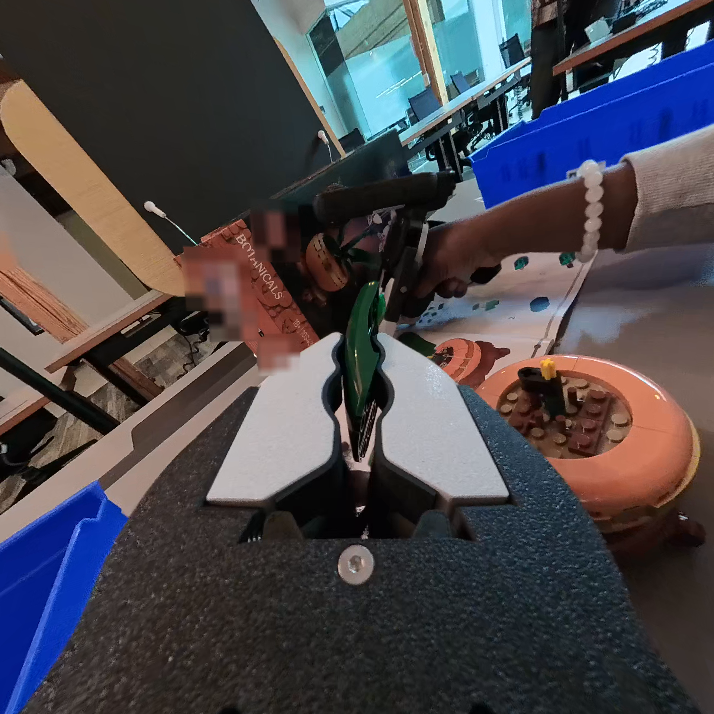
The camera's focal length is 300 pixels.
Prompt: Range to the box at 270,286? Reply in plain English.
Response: It's 29.1 cm away.

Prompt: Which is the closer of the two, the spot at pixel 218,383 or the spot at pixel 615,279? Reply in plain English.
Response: the spot at pixel 615,279

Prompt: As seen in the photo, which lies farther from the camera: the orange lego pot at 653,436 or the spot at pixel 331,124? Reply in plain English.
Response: The spot at pixel 331,124 is the farther one.

